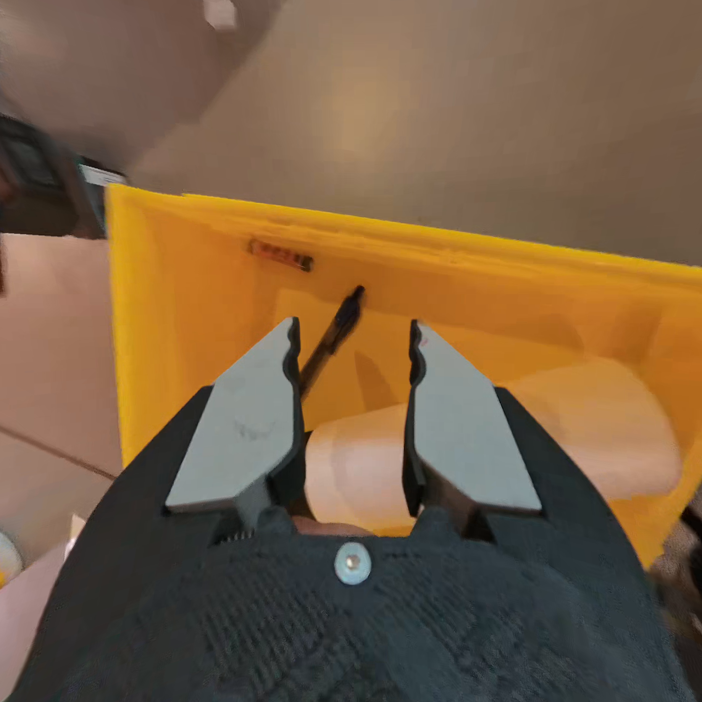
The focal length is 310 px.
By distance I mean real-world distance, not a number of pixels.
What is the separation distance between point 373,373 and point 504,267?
0.388 ft

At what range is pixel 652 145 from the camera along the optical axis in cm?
16.3

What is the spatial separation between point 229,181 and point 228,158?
0.015 meters

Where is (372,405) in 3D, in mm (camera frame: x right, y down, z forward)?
(17, 42, 239)

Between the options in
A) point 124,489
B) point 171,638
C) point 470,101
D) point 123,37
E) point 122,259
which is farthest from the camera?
point 123,37

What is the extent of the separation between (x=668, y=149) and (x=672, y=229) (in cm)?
4.2

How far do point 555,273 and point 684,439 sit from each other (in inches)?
4.57

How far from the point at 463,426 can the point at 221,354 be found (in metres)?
0.183

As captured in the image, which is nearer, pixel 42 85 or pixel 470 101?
pixel 470 101

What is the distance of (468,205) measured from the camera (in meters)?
0.191

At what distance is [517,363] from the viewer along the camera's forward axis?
0.677 feet

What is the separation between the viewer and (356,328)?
8.88 inches

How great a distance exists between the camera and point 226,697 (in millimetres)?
38

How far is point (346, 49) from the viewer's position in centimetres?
18.5

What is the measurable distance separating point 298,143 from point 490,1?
128 mm

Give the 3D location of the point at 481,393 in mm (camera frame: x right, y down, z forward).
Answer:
(38, 12, 88)

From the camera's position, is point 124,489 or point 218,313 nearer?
point 124,489

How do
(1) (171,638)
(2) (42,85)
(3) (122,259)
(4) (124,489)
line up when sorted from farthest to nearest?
(2) (42,85) → (3) (122,259) → (4) (124,489) → (1) (171,638)

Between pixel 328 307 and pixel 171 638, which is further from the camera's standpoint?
pixel 328 307

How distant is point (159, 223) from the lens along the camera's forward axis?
0.479 feet

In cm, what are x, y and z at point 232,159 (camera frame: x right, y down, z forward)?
(-8.3, -13.4, 21.7)

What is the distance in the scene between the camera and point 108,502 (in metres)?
0.063

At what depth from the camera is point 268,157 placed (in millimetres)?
211
